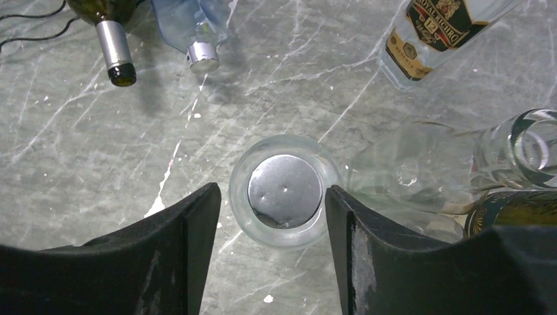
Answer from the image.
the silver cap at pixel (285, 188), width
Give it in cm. About 3.2 centimetres
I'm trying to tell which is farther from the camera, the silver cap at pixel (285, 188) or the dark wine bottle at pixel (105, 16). The dark wine bottle
